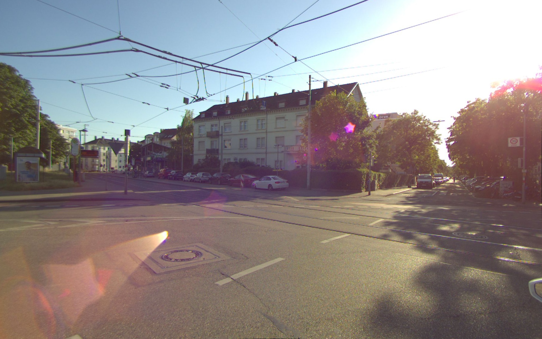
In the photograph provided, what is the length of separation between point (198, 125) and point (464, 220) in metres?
60.9

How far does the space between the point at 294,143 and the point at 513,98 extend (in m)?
32.7

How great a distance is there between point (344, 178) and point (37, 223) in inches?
858

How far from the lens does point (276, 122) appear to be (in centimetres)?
5267

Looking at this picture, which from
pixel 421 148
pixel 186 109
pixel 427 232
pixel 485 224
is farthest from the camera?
pixel 186 109

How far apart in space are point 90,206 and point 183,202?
3.83 m

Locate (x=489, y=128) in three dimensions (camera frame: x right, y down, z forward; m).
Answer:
(17.56, -3.35, 22.51)

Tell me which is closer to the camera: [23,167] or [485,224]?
[485,224]

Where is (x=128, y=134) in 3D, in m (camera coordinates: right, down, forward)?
(-8.89, -2.21, 17.09)

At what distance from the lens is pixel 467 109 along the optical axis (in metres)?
21.1

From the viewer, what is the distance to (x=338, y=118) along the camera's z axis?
2984cm

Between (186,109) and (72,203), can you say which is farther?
(186,109)

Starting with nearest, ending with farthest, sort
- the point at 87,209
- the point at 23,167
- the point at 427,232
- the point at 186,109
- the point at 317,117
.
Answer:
the point at 427,232 < the point at 87,209 < the point at 23,167 < the point at 317,117 < the point at 186,109

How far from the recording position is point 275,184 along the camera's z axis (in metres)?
26.3

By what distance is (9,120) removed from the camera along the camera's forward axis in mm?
32624

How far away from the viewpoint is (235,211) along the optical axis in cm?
1067

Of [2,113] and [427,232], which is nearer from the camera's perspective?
[427,232]

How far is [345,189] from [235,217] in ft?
58.1

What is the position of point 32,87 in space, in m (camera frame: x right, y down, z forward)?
(-30.39, -10.18, 35.10)

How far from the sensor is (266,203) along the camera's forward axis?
531 inches

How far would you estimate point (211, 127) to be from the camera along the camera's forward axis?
2484 inches

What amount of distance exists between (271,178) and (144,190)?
1131cm

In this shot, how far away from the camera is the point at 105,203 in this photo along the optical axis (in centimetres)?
1218
